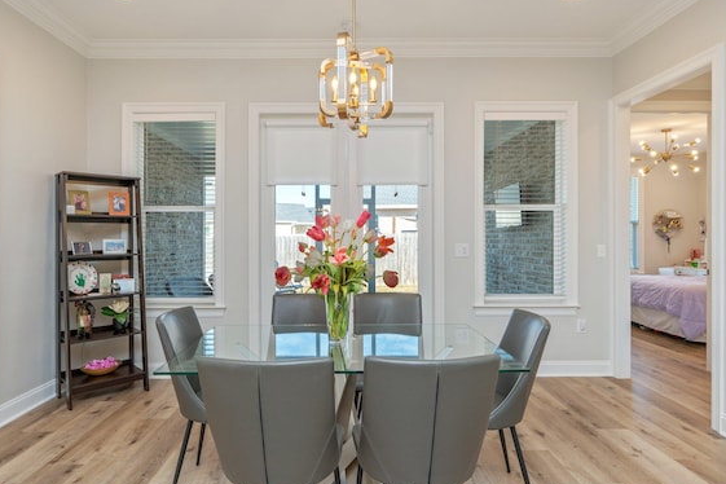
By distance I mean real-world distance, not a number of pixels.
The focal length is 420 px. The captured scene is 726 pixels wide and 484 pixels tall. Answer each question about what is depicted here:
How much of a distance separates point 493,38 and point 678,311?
3906 millimetres

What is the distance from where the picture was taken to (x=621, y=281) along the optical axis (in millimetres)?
3754

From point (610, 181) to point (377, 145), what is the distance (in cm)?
204

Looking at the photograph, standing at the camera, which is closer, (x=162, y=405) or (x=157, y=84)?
(x=162, y=405)

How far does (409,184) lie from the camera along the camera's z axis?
150 inches

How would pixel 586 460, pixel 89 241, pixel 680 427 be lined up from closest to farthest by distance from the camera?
pixel 586 460, pixel 680 427, pixel 89 241

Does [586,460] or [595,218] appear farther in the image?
[595,218]

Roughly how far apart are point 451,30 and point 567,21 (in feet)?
2.94

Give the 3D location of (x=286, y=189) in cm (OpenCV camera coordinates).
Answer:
(-70, -47, 379)

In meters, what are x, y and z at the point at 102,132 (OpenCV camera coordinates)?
(-2.30, -0.96, 3.61)

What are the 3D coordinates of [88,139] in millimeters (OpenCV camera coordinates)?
(-2419, -906, 3593)

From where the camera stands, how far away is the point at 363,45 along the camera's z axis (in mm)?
3632

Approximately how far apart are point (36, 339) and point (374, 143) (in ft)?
10.1

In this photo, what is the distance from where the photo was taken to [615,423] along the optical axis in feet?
9.52

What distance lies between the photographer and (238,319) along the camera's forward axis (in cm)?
367

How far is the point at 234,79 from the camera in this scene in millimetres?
3653

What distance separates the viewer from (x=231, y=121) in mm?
3652

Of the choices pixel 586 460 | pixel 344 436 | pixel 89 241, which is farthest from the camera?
pixel 89 241

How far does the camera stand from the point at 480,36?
142 inches

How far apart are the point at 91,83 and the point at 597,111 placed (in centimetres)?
446

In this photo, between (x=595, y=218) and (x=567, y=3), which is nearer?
(x=567, y=3)

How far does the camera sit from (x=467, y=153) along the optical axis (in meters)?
3.74

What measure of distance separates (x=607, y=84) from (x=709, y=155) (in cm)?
111
